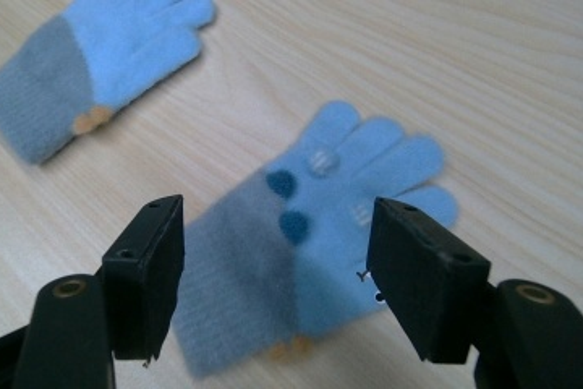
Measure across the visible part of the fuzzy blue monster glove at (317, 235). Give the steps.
Real size ≈ 13.6 cm
Edge pixels: (185, 352), (428, 138)
Apparent size = √((428 − 185)² + (352 − 138)²) = 324 px
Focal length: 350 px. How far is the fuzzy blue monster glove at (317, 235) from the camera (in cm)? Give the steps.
Distance from the camera = focal length × real size / apparent size = 350 × 13.6 / 324 = 14.7 cm
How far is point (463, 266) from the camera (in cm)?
6.5
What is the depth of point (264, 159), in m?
0.17
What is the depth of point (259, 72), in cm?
18.3
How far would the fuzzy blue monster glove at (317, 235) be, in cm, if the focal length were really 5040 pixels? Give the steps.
Distance from the camera = focal length × real size / apparent size = 5040 × 13.6 / 324 = 211.6 cm
